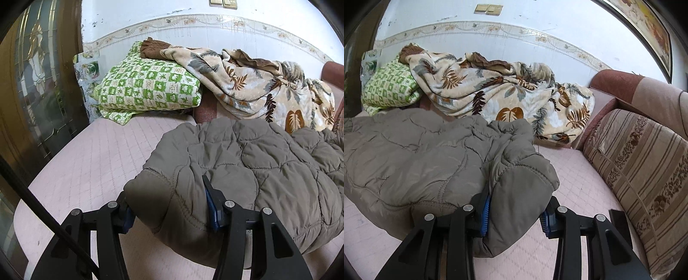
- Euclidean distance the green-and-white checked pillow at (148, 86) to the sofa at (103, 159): 12 in
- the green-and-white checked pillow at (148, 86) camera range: 18 in
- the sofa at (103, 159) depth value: 15 in
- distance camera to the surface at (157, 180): 4 in
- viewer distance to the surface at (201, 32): 22 in
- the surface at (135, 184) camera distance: 4 in
